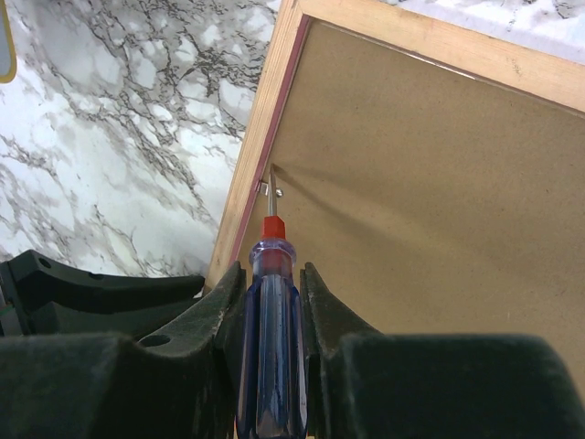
pixel (409,187)-pixel (102,202) closer to camera: Pixel (409,187).
depth reading for pixel (354,344): 3.4 cm.
camera range to pixel (264,18): 21.5 cm.
range to pixel (84,175): 34.1 cm.
camera depth of pixel (46,327): 16.6 cm.
